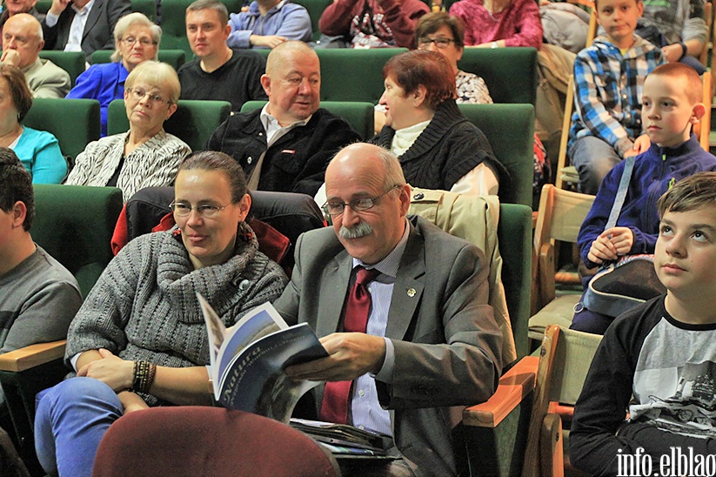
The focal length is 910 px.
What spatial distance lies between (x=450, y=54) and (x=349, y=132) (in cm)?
79

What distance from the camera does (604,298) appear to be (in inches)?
85.9

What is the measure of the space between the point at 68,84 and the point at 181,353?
2.52m

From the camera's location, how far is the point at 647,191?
2429mm

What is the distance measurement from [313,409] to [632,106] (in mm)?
2170

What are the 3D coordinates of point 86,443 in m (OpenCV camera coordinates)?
(-0.50, 0.38, 1.69)

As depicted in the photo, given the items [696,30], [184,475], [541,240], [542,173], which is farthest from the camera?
[696,30]

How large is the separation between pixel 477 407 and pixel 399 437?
0.20 metres

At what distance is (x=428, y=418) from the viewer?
5.66 feet

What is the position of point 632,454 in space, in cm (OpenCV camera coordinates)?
(47, 37, 155)

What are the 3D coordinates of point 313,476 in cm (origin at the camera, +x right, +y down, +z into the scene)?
(-6, 30, 116)

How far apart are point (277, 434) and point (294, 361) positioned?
0.52 ft

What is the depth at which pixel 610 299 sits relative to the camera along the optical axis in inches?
85.5

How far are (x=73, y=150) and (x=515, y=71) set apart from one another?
65.4 inches

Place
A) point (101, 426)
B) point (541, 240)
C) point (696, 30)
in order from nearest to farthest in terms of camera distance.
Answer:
point (101, 426), point (541, 240), point (696, 30)

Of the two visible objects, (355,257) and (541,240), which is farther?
(541,240)

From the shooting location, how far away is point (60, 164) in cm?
312

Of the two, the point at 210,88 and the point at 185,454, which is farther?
the point at 210,88

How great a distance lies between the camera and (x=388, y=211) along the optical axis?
182 cm

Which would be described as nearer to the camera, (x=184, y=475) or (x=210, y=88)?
(x=184, y=475)

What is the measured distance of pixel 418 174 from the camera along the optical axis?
265 centimetres

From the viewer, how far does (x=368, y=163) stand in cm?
181

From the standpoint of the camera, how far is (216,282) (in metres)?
1.96
